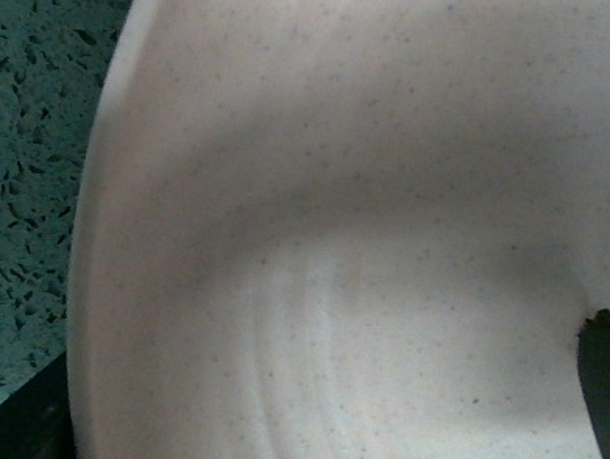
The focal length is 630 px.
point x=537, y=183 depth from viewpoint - 103 mm
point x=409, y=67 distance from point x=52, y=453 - 73 mm
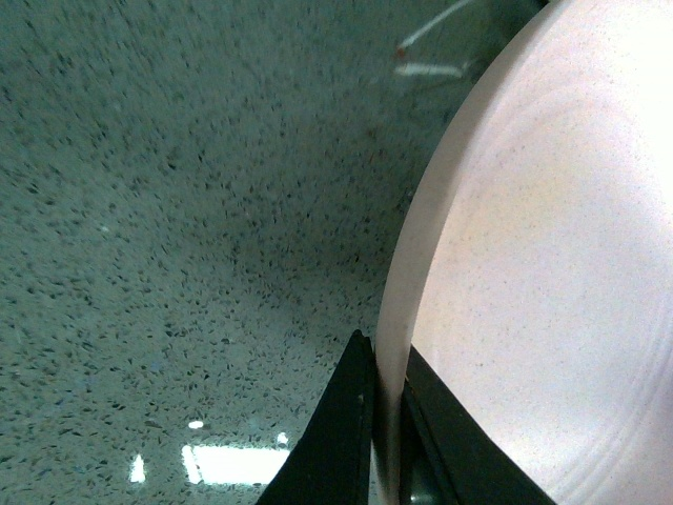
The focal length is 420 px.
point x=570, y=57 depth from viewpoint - 116 mm
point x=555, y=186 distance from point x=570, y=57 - 37 mm
